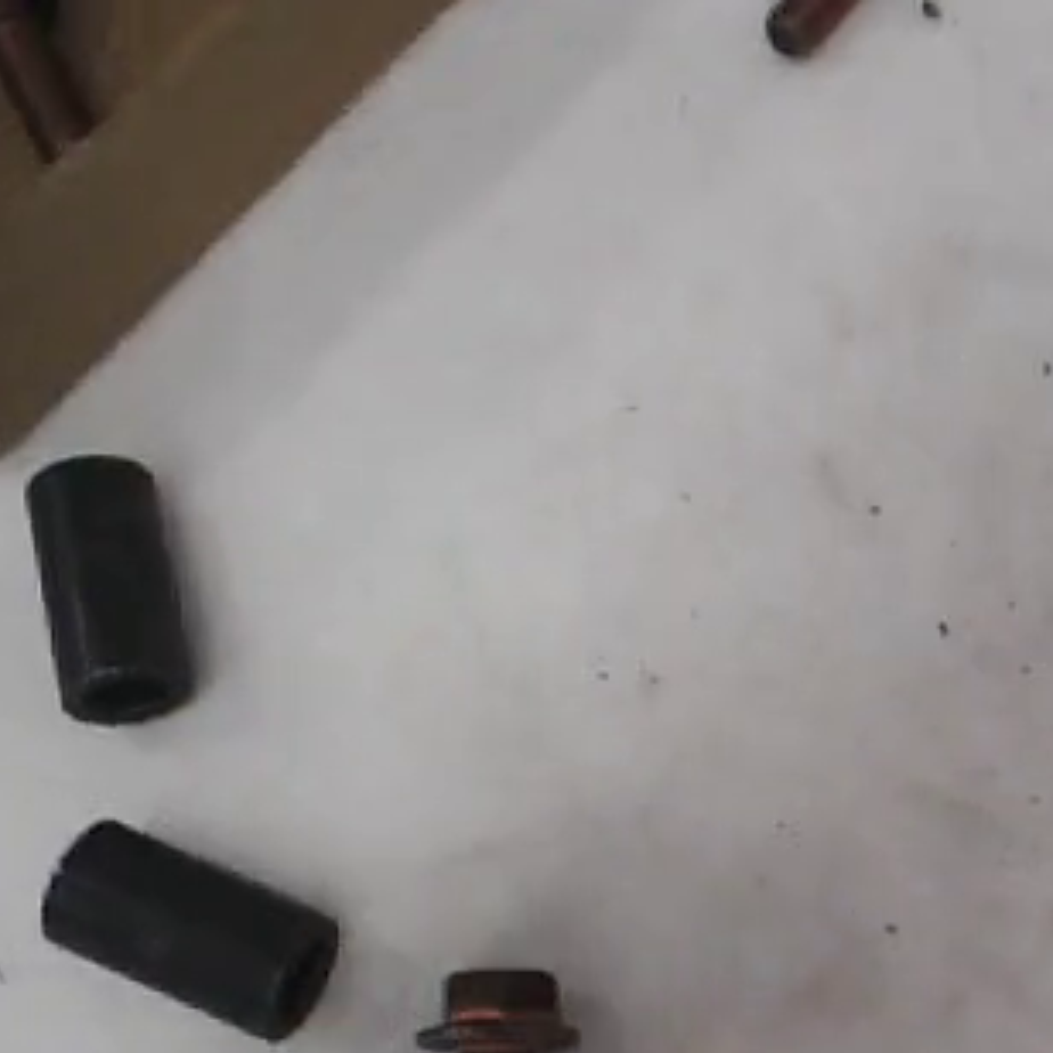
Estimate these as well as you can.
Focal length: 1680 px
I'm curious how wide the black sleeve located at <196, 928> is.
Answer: 1.7 cm
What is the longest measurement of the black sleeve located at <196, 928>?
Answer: 3.7 cm
